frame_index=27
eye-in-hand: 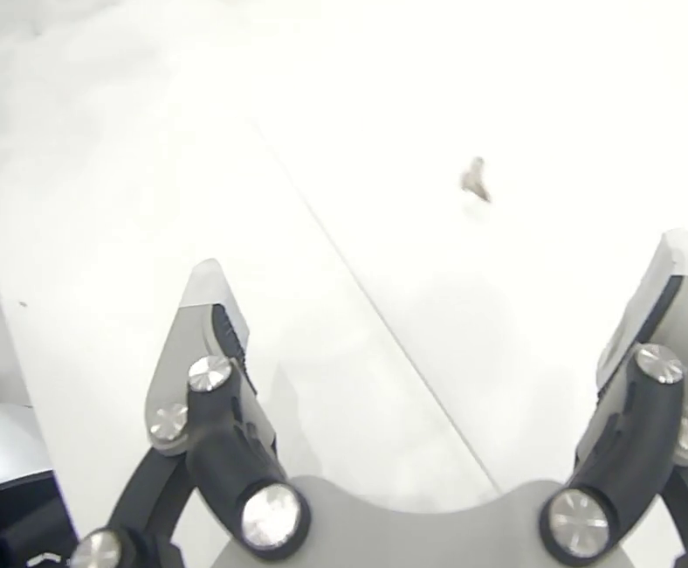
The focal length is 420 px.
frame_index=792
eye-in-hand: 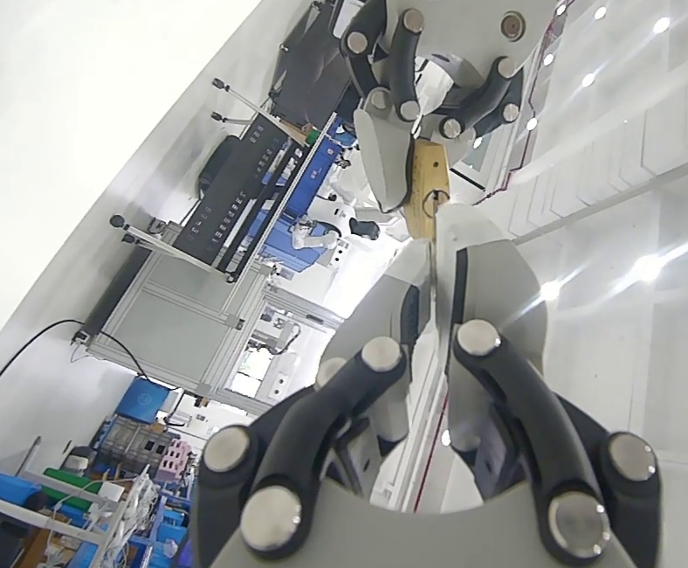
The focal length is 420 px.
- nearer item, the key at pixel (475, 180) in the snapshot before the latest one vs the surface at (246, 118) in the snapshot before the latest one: The key at pixel (475, 180) in the snapshot before the latest one.
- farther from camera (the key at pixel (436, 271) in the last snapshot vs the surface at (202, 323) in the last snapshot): The surface at (202, 323) in the last snapshot.
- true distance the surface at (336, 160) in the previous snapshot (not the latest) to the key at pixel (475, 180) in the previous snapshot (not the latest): 8 cm.
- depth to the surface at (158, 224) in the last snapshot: 326 cm.
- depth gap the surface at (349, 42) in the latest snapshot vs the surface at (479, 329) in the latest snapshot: 7 cm.
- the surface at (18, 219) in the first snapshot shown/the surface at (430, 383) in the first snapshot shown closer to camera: The surface at (430, 383) in the first snapshot shown.
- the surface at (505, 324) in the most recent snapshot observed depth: 9 cm.
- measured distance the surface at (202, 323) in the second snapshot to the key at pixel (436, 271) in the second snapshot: 329 cm.
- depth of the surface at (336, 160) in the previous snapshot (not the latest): 24 cm.
